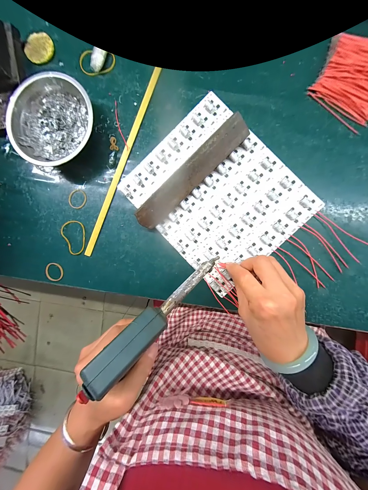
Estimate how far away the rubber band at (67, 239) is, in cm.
28.5
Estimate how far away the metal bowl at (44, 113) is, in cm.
26.7
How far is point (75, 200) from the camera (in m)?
0.283
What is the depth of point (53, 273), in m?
0.288
